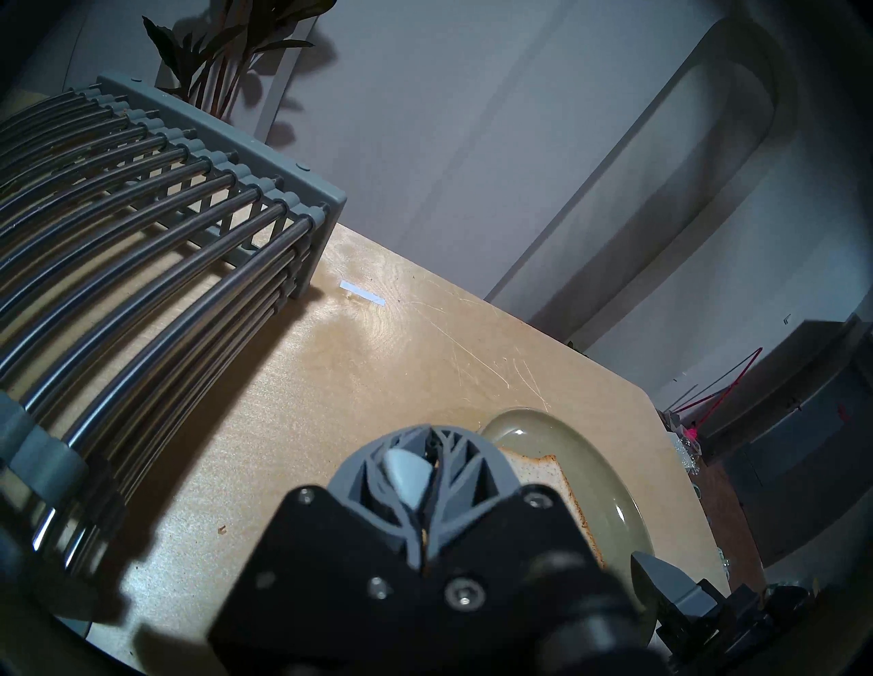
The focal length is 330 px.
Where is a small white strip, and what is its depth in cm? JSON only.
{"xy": [343, 285], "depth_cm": 29.6}
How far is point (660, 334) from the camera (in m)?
1.958
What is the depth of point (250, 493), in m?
0.149
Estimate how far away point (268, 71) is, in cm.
107.5
